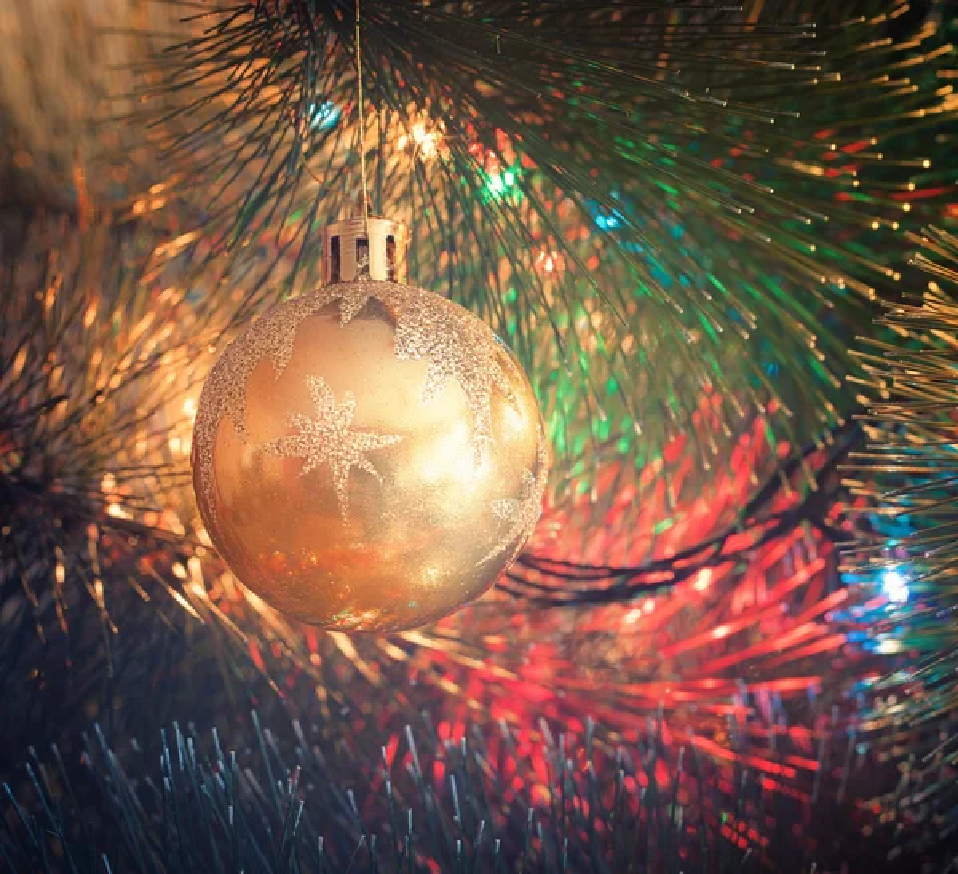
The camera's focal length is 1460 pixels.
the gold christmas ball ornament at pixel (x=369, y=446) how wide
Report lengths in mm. 57 millimeters
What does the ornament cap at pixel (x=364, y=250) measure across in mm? 15 millimeters
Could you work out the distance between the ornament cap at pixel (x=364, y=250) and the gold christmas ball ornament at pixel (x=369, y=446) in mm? 46 millimeters
